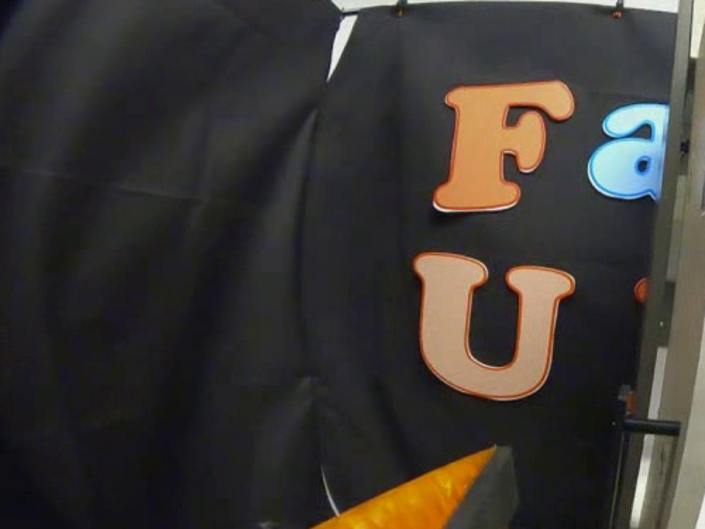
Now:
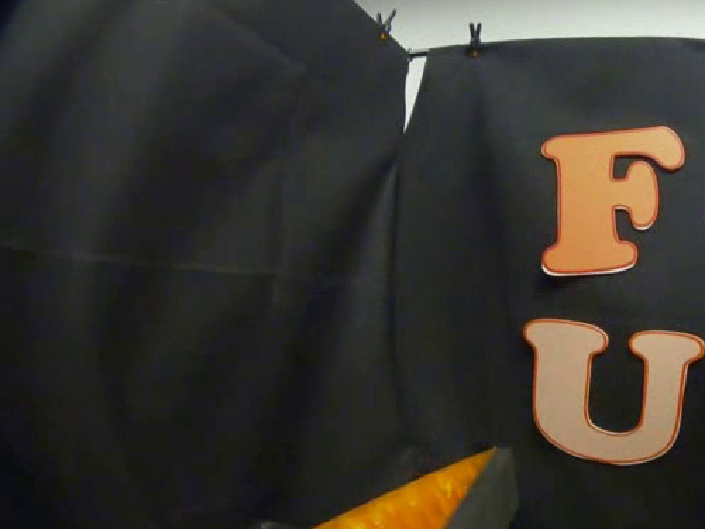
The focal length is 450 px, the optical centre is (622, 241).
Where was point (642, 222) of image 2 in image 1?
[527, 165]
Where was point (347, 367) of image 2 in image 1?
[257, 293]
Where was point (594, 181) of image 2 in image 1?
[488, 127]
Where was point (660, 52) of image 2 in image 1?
[567, 16]
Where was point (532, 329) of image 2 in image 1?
[421, 261]
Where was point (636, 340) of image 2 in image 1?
[513, 275]
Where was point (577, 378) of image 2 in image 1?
[459, 311]
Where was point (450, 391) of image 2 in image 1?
[347, 321]
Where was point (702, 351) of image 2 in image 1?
[572, 288]
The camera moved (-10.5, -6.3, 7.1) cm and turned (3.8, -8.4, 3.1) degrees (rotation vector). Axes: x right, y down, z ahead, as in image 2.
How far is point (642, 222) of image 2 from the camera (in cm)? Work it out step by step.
Match in image 1: (527, 165)
Lens distortion: too large to triangulate
Depth ≈ 82.5 cm
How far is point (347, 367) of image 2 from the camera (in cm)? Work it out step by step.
Match in image 1: (257, 293)
Lens distortion: too large to triangulate
Depth ≈ 69.7 cm
